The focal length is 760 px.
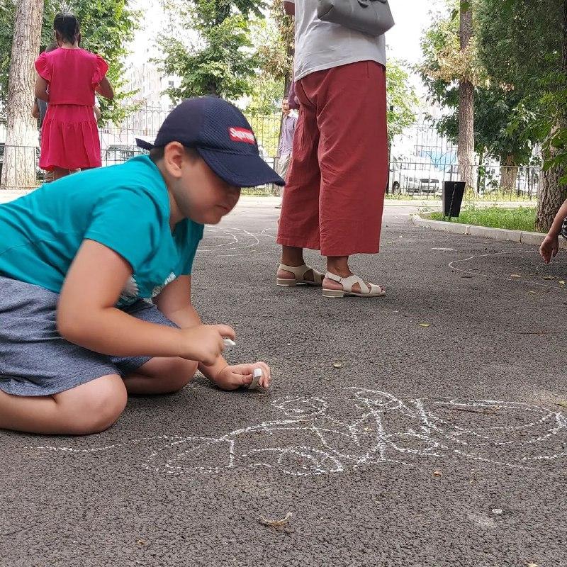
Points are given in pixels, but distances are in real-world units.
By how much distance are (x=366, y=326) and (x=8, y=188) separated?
1672 cm

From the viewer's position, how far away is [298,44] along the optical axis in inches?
178

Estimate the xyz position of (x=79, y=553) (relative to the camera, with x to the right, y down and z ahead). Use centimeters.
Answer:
(-37, 49, 138)

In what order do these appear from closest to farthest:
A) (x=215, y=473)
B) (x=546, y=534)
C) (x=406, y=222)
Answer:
(x=546, y=534) < (x=215, y=473) < (x=406, y=222)

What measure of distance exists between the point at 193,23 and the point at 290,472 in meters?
26.1

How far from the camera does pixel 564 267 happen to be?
5781 mm

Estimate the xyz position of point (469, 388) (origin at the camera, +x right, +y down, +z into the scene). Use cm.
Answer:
(62, 35, 251)

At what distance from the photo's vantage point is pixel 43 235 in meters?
2.07

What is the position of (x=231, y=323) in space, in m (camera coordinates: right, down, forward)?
(-0.24, 0.18, 3.48)

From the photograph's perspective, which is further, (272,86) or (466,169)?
(272,86)

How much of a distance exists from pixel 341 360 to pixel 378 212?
1668mm

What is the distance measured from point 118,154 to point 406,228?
18.6 metres

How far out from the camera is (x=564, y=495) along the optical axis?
1695 millimetres

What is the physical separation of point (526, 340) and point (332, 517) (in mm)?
1957

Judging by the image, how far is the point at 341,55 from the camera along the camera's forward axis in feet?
13.8

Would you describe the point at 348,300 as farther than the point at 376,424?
Yes

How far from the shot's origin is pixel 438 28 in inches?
1166

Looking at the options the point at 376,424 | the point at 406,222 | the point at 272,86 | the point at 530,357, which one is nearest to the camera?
the point at 376,424

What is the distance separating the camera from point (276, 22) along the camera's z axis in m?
25.4

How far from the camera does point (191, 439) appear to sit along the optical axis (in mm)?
1999

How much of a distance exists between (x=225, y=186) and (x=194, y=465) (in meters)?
0.72

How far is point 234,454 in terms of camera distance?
1899 millimetres

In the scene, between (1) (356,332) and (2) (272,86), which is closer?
(1) (356,332)
